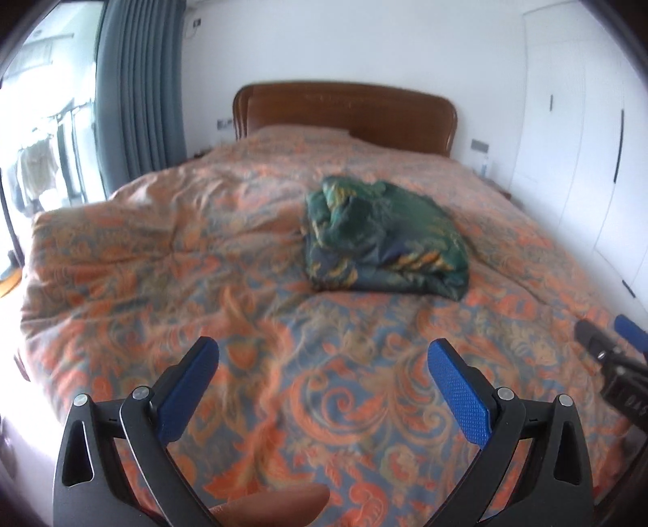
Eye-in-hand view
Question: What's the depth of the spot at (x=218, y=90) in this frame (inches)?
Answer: roughly 61.6 in

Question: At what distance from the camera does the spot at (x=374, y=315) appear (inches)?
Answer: roughly 12.3 in

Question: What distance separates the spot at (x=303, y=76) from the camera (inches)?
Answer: roughly 58.6 in

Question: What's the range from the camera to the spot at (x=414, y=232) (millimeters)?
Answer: roughly 329 mm

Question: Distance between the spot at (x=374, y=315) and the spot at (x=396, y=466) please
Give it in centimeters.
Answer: roughly 18.7 cm

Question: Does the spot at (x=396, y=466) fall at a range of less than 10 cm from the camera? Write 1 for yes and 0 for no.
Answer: 0

